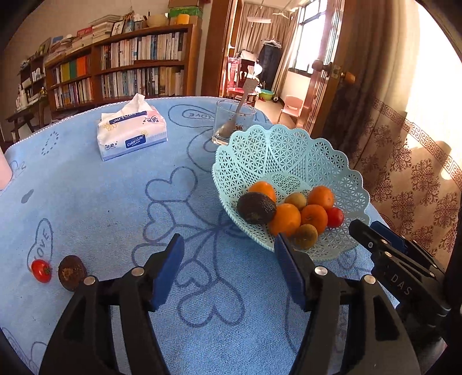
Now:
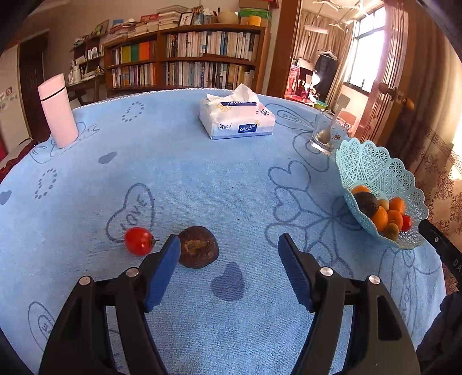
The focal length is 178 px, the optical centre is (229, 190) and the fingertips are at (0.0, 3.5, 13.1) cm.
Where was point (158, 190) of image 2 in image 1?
[56, 223]
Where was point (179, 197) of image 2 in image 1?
[68, 227]
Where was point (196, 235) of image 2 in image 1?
[67, 263]
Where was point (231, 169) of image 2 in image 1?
[111, 191]
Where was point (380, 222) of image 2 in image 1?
[283, 227]
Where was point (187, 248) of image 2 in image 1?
[64, 275]
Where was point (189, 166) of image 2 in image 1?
[79, 194]
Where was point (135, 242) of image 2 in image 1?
[37, 272]
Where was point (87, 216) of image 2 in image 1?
[16, 253]
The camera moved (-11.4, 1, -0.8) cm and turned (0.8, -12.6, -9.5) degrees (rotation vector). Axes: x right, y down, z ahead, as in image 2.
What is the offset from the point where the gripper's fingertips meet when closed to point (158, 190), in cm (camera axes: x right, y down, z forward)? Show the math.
Match in image 1: (56, 223)
Lens distortion: too large to triangulate
Depth: about 20.5 cm
Right of the camera: about -8.6 cm
Down from the camera: about 0.1 cm
From the fingertips = (right, down, depth) - fingertips = (-8.6, 0.1, 20.5) - (0.0, 3.5, 13.1) = (-8.6, -3.4, 7.4) cm
Between the fingers? no
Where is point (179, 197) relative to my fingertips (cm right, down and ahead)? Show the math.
Match in image 1: (68, 227)
Lens distortion: too large to triangulate
Depth: about 20.3 cm
Right of the camera = (x - centre x) * depth / focal length = (179 - 229) * 20.3 / 178 = -5.7 cm
Down from the camera = (y - centre y) * depth / focal length = (197 - 190) * 20.3 / 178 = 0.8 cm
From the fingertips = (right, down, depth) - fingertips = (-5.7, 0.8, 20.3) - (0.0, 3.5, 13.1) = (-5.7, -2.7, 7.2) cm
Between the fingers? no
